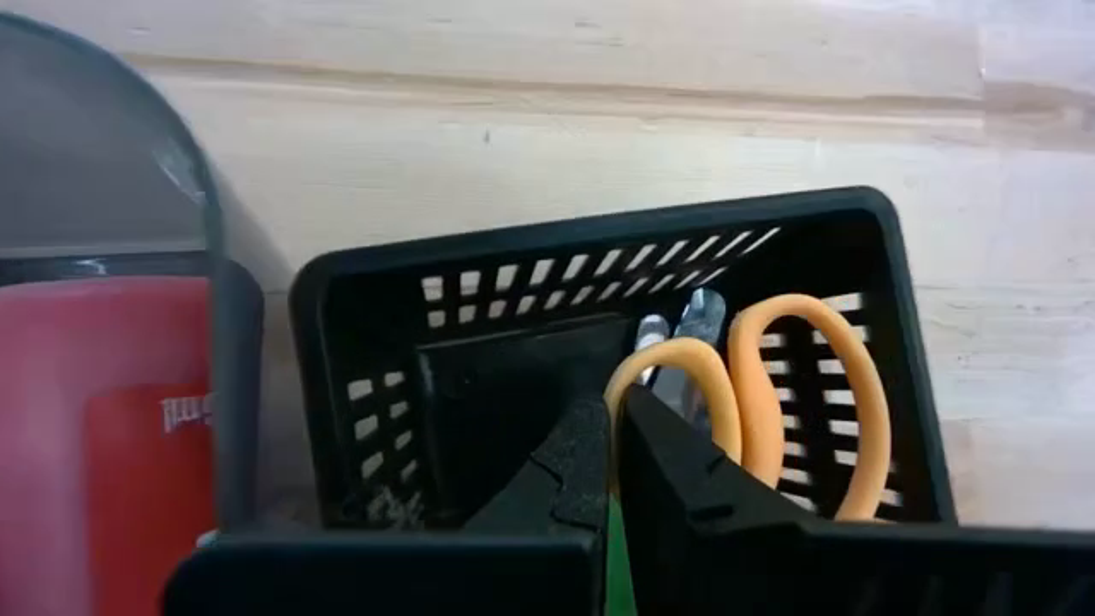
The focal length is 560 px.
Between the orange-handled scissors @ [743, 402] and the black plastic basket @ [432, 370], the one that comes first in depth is the orange-handled scissors.
